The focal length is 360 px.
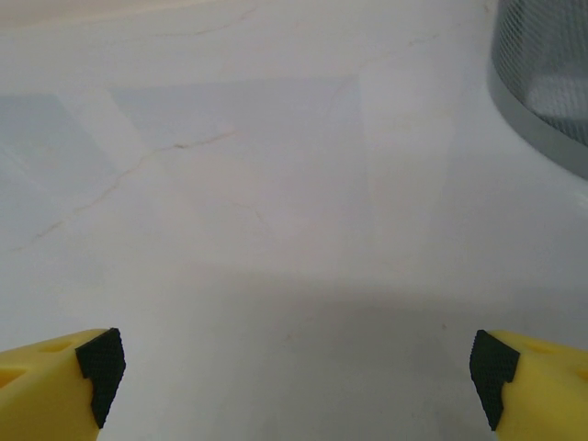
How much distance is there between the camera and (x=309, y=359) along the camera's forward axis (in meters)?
0.15

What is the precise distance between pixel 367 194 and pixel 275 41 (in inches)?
7.64

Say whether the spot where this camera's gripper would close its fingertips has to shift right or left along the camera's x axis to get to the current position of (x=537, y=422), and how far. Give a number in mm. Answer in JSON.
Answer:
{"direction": "right", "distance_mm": 48}

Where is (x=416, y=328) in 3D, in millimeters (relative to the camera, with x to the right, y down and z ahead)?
(51, 44, 148)

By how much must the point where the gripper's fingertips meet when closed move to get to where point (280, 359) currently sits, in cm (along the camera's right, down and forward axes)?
(-0.6, 2.5, 5.9)

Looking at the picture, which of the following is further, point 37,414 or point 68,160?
point 68,160

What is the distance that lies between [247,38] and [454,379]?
31.7cm

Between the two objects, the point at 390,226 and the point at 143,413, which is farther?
the point at 390,226

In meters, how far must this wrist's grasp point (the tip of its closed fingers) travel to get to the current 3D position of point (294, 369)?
0.06

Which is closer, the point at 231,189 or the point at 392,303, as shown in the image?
the point at 392,303

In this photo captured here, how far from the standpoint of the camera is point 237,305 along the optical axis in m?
0.17

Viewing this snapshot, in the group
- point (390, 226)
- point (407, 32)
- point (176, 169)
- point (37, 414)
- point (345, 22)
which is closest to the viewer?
point (37, 414)

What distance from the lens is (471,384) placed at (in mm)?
132

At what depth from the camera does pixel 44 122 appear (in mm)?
322

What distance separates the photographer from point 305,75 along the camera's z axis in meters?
0.27

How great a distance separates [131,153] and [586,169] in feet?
0.91

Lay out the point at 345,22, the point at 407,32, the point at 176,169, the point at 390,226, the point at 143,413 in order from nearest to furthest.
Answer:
the point at 143,413 < the point at 390,226 < the point at 176,169 < the point at 407,32 < the point at 345,22

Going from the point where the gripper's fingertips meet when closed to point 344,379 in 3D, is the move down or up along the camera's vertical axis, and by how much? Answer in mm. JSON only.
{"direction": "down", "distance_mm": 30}

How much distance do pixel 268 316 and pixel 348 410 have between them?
0.170 feet

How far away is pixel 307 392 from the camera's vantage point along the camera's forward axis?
5.62 inches

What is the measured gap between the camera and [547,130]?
7.22 inches

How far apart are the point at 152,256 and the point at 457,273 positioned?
0.515 ft

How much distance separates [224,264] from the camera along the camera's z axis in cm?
18.8

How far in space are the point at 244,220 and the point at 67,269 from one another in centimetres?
11.0

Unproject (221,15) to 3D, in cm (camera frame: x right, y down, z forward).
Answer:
(-7.3, -21.4, 37.3)

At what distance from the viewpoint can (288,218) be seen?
0.20 meters

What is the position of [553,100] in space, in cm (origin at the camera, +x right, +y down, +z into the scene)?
(12.7, -5.8, 17.4)
